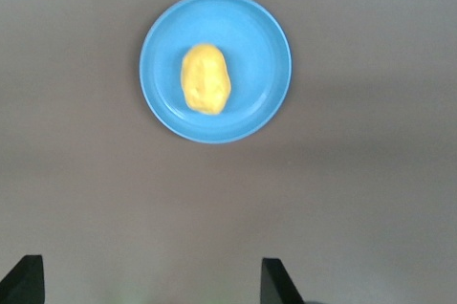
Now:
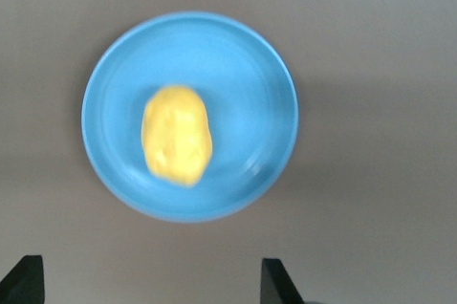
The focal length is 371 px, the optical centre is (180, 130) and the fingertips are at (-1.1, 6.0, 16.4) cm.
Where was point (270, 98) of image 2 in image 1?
[272, 53]
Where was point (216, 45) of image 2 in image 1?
[231, 16]
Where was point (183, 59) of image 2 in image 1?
[207, 27]
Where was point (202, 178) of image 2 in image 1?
[224, 111]
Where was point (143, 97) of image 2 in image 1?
[181, 54]
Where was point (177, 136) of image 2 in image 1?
[205, 77]
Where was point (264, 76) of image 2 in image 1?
[267, 37]
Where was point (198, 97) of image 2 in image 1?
[219, 52]
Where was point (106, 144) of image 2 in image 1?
[156, 89]
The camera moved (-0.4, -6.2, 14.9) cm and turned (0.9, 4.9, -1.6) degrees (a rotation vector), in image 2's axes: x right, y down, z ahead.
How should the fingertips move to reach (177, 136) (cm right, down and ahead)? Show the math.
Match in image 1: (205, 77)
Lens distortion: small
With the camera's turn undone = (205, 77) rotated by (-0.9, -4.9, 1.6) degrees = (175, 83)
Parallax in y = 83 - 136 = -53 px
Pixels from centre = 83 - 130 = -47 px
Depth = (focal length * move down - pixels from centre * move ahead) / parallax = (371 * (-6.2) - (-47) * 14.9) / (-53) = (-2300.2 - (-700.3)) / (-53) = -1599.9 / (-53) = 30.2 cm
Right of the camera = (x - centre x) * depth / focal length = (177 - 180) * 30.2 / 371 = -0.2 cm
Down from the camera = (y - centre y) * depth / focal length = (136 - 130) * 30.2 / 371 = 0.5 cm
From the fingertips = (right, down, depth) - fingertips = (-0.2, 0.5, 30.2) - (-1.1, 6.0, 16.4) = (0.9, -5.5, 13.8) cm
Between the fingers? no
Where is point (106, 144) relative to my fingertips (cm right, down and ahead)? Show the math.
Match in image 1: (156, 89)
Lens distortion: small
With the camera's turn undone = (156, 89) rotated by (-0.9, -4.9, 1.6) degrees = (125, 93)
Parallax in y = 93 - 144 = -51 px
Pixels from centre = 93 - 130 = -37 px
Depth = (focal length * move down - pixels from centre * move ahead) / parallax = (371 * (-6.2) - (-37) * 14.9) / (-51) = (-2300.2 - (-551.3)) / (-51) = -1748.9 / (-51) = 34.3 cm
Right of the camera = (x - centre x) * depth / focal length = (106 - 180) * 34.3 / 371 = -6.8 cm
Down from the camera = (y - centre y) * depth / focal length = (144 - 130) * 34.3 / 371 = 1.3 cm
From the fingertips = (right, down, depth) - fingertips = (-6.8, 1.3, 34.3) - (-1.1, 6.0, 16.4) = (-5.7, -4.7, 17.9) cm
Between the fingers? no
